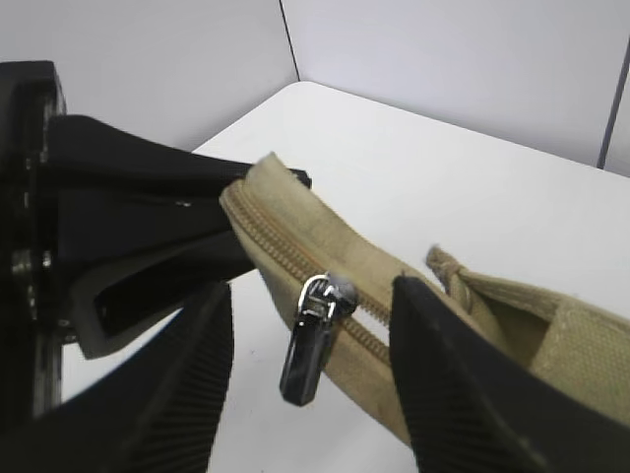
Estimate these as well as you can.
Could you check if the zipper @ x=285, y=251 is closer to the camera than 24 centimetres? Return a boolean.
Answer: true
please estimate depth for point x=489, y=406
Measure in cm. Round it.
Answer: 7 centimetres from the camera.
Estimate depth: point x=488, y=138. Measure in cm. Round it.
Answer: 51 centimetres or so.
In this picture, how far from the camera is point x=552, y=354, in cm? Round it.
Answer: Somewhere near 14 centimetres.
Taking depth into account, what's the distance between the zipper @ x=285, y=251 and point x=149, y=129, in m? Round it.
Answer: My estimate is 0.61 metres.
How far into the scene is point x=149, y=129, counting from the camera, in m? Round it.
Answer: Close to 0.68 metres.
